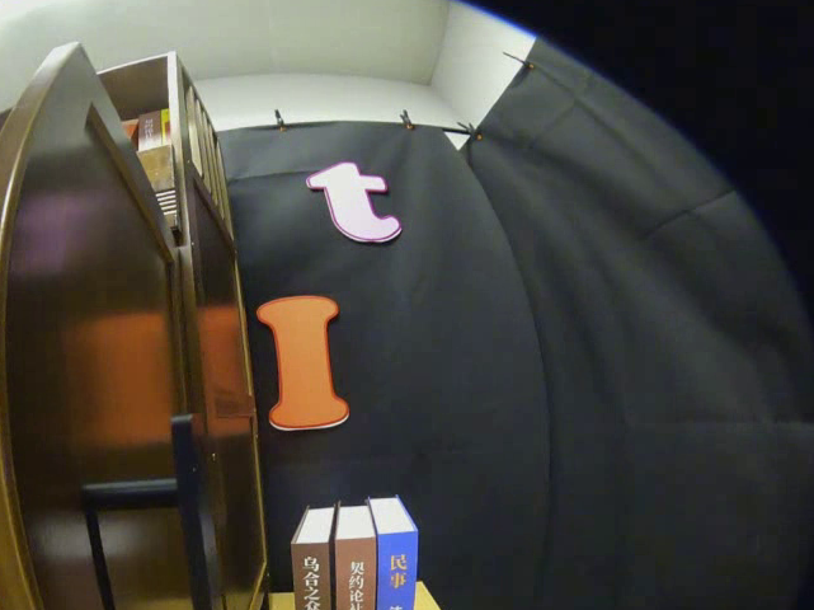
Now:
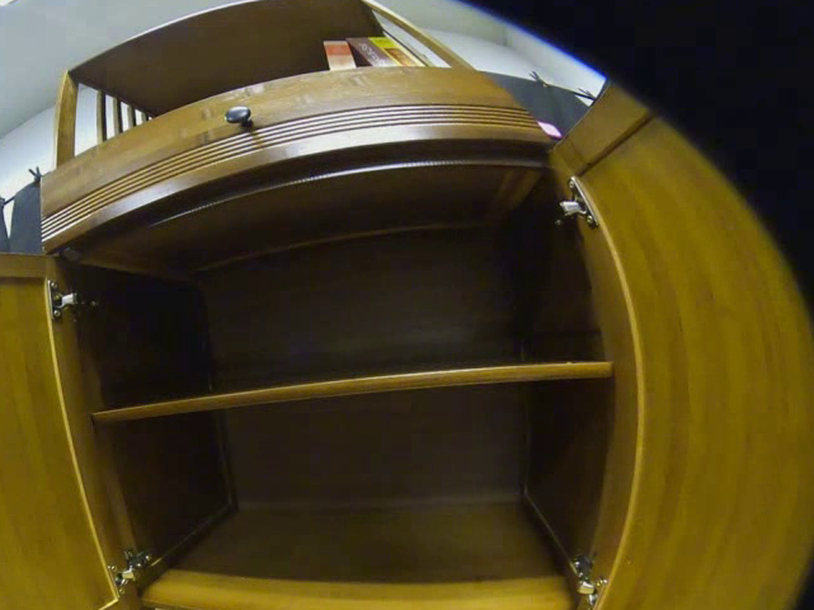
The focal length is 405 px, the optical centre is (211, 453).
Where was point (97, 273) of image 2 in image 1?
out of view
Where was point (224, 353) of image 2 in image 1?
hidden
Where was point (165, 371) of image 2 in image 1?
out of view
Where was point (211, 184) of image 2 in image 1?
out of view
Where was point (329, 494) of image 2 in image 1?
hidden
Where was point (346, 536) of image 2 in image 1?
hidden
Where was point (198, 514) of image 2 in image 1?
out of view
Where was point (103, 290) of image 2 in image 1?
out of view
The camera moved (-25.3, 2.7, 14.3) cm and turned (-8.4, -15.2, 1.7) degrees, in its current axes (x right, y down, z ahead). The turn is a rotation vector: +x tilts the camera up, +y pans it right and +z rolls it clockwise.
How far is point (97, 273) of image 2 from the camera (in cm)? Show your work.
Same point in image 1: out of view, so can't triangulate
Estimated depth ≈ 48.5 cm
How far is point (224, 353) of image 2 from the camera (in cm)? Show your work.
Same point in image 1: hidden, so can't triangulate
Estimated depth ≈ 72.2 cm
